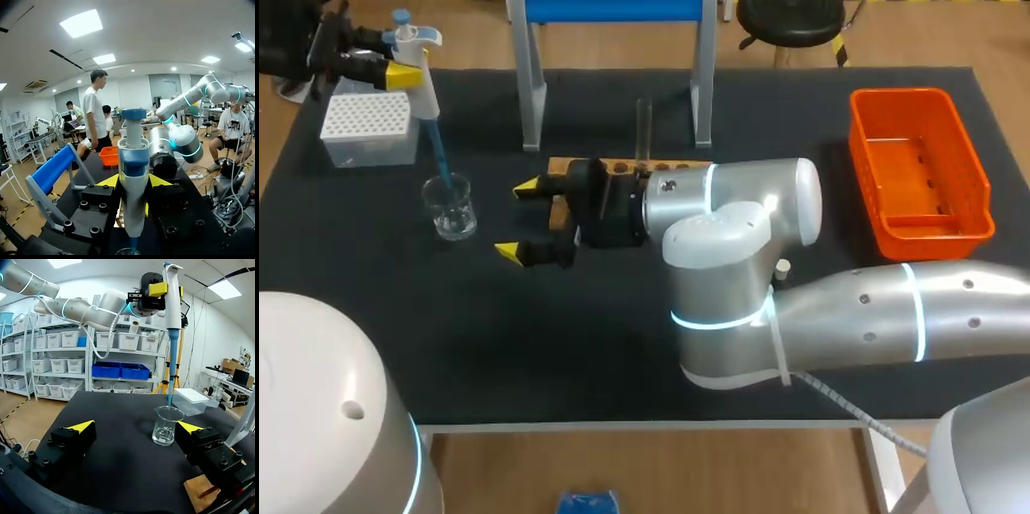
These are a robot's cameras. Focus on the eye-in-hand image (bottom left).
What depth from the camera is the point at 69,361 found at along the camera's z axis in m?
1.567

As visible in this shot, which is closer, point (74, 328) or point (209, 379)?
point (74, 328)

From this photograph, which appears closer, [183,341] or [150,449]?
[150,449]

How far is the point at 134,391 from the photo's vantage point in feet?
6.424

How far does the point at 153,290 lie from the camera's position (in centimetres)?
13.7

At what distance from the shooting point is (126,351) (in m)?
1.529

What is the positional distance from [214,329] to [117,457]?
10.944ft

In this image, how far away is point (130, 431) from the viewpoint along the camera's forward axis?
28.1 centimetres

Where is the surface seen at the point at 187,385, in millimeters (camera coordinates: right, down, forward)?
(1404, -26, 2378)

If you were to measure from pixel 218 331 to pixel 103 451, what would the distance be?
349.1 centimetres

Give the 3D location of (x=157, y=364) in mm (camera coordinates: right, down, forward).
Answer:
(585, -433, 2113)

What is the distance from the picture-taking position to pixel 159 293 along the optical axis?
13.5 cm

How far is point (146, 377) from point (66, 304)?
1452 millimetres

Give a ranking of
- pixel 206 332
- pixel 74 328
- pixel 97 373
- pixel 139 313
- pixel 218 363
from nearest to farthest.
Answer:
pixel 139 313 < pixel 97 373 < pixel 74 328 < pixel 206 332 < pixel 218 363

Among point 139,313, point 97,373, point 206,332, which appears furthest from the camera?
point 206,332

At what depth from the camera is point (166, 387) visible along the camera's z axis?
1691 mm

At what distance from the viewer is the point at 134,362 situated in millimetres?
2151

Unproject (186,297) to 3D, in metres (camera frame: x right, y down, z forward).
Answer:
(1.312, -2.067, 1.704)

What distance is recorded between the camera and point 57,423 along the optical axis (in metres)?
0.268

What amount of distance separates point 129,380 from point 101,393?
115.6 cm

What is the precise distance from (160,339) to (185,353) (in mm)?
765

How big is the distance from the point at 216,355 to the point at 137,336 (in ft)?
7.729

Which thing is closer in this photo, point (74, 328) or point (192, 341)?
point (74, 328)
